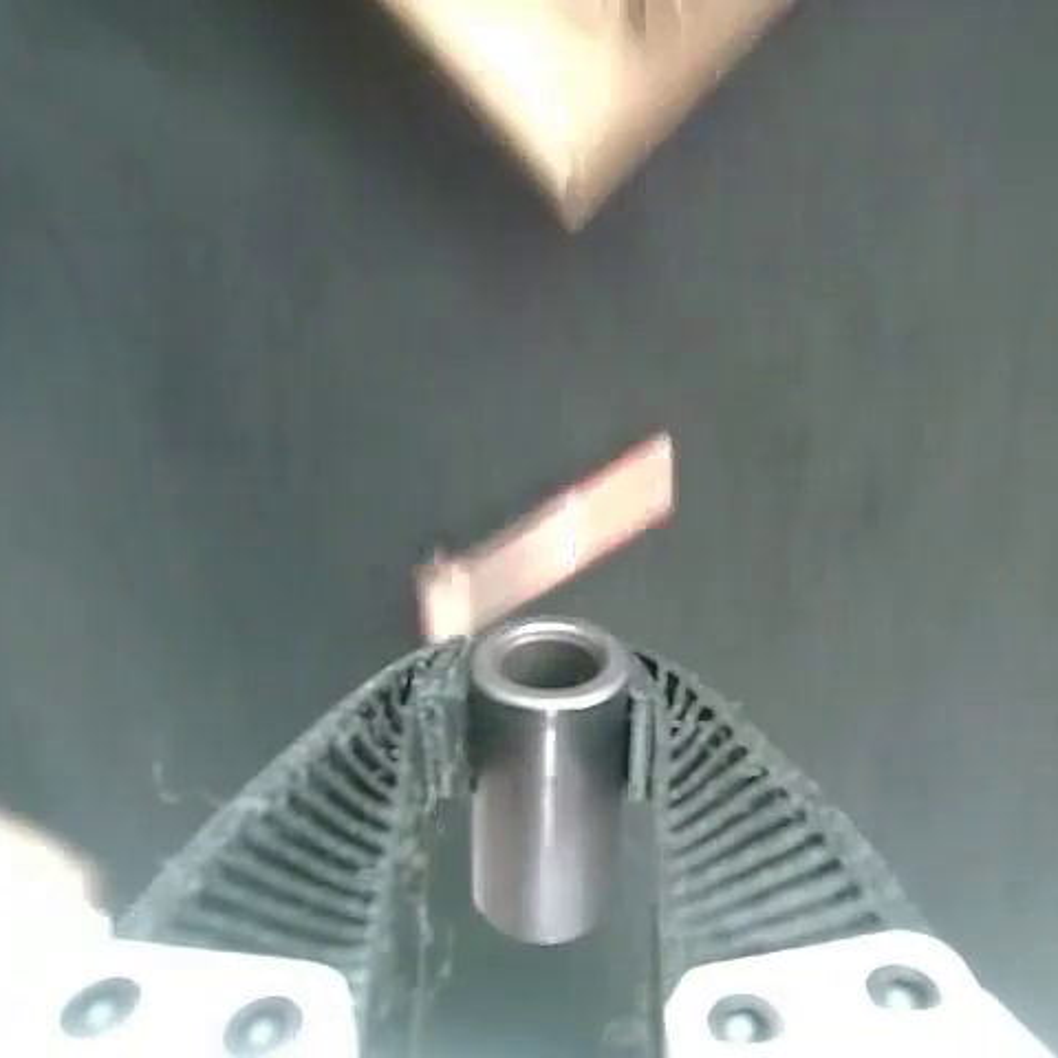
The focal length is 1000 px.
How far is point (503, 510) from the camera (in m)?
0.278
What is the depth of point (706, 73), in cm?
26.4
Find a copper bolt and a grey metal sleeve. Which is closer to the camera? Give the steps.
Copper bolt: at (556, 532), depth ≈ 27.7 cm
Grey metal sleeve: at (536, 781), depth ≈ 11.3 cm
Compare the depths: 11.3 < 27.7
Closer: grey metal sleeve
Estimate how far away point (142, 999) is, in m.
0.073
